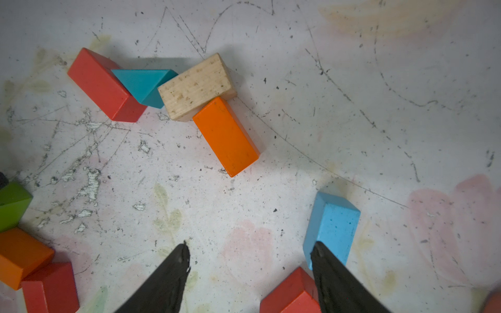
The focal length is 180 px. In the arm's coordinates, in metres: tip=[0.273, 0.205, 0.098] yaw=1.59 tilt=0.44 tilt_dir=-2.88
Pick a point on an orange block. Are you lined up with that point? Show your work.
Orange block: at (223, 132)
Going straight down, the gripper lands at: (258, 204)
Offset right in the picture ≈ -0.028 m
Offset up in the picture ≈ 0.066 m
Picture right, in the arm's axes = (cos(yaw), sin(yaw)) = (cos(1.59), sin(1.59)) = (-0.019, 1.000)
Picture up, in the arm's axes = (-sin(yaw), cos(yaw)) = (-1.000, -0.019)
Move = offset right × picture right + offset up × picture up = -0.028 × (-0.019, 1.000) + 0.066 × (-1.000, -0.019) = (-0.065, -0.029) m
Target = tip + move = (0.273, 0.205) + (-0.065, -0.029) = (0.208, 0.176) m
Length of the move = √((-0.065)² + (-0.029)²) = 0.071 m
Lined up (within 0.02 m)? 0.071 ≥ 0.02, so no
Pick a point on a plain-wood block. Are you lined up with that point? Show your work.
Plain-wood block: at (204, 83)
Going straight down, the gripper lands at: (258, 204)
Offset right in the picture ≈ -0.043 m
Offset up in the picture ≈ 0.103 m
Picture right, in the arm's axes = (cos(yaw), sin(yaw)) = (cos(1.59), sin(1.59)) = (-0.019, 1.000)
Picture up, in the arm's axes = (-sin(yaw), cos(yaw)) = (-1.000, -0.019)
Move = offset right × picture right + offset up × picture up = -0.043 × (-0.019, 1.000) + 0.103 × (-1.000, -0.019) = (-0.102, -0.045) m
Target = tip + move = (0.273, 0.205) + (-0.102, -0.045) = (0.171, 0.160) m
Length of the move = √((-0.102)² + (-0.045)²) = 0.111 m
Lined up (within 0.02 m)? 0.111 ≥ 0.02, so no
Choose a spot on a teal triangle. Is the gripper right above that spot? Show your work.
Teal triangle: at (141, 82)
Going straight down, the gripper lands at: (258, 204)
Offset right in the picture ≈ -0.100 m
Offset up in the picture ≈ 0.106 m
Picture right, in the arm's axes = (cos(yaw), sin(yaw)) = (cos(1.59), sin(1.59)) = (-0.019, 1.000)
Picture up, in the arm's axes = (-sin(yaw), cos(yaw)) = (-1.000, -0.019)
Move = offset right × picture right + offset up × picture up = -0.100 × (-0.019, 1.000) + 0.106 × (-1.000, -0.019) = (-0.104, -0.102) m
Target = tip + move = (0.273, 0.205) + (-0.104, -0.102) = (0.169, 0.103) m
Length of the move = √((-0.104)² + (-0.102)²) = 0.146 m
Lined up (within 0.02 m)? 0.146 ≥ 0.02, so no
